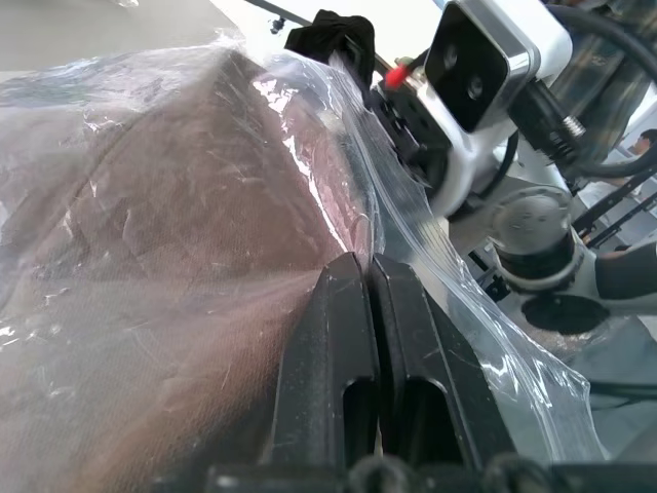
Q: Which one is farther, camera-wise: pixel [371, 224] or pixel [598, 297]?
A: pixel [598, 297]
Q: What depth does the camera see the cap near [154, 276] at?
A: around 110 mm
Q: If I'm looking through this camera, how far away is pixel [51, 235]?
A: around 109 mm
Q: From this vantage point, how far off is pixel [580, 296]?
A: around 312 mm
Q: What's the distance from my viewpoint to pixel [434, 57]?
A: around 160 mm
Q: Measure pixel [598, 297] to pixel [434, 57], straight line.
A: around 248 mm
